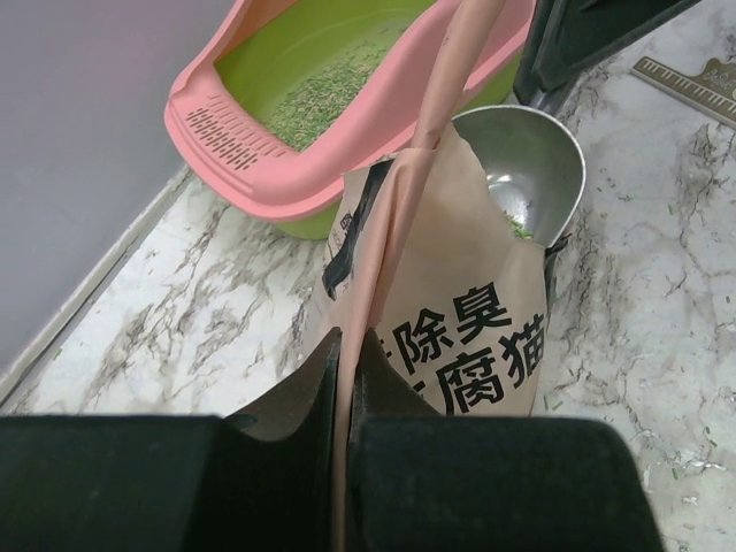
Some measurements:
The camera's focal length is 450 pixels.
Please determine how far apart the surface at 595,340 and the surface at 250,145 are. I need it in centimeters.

I'd say 33.4 cm.

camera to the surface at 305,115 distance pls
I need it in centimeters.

I'd say 53.6 cm.

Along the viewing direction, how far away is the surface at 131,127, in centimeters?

50.3 cm, roughly.

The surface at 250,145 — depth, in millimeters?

It's roughly 409 mm from the lens.

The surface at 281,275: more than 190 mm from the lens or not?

yes

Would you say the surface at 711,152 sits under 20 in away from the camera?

yes

